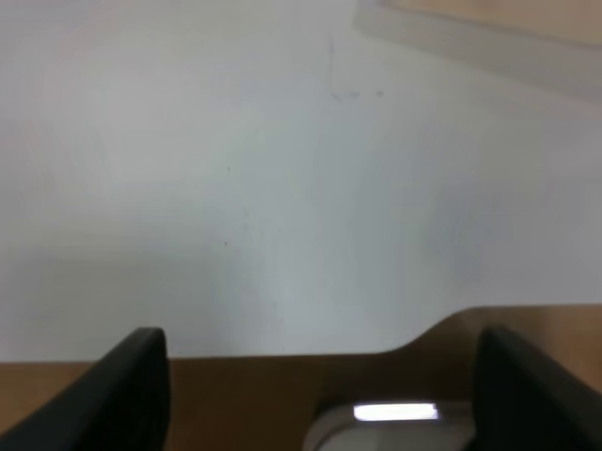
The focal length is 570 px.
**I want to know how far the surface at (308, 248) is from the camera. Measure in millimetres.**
319 millimetres from the camera.

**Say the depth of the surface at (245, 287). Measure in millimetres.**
Roughly 316 millimetres.

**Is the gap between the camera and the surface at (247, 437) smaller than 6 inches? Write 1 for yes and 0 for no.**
0

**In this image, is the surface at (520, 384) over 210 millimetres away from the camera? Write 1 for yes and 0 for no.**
0

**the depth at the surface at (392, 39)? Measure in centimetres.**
The surface at (392, 39) sits about 32.3 centimetres away.

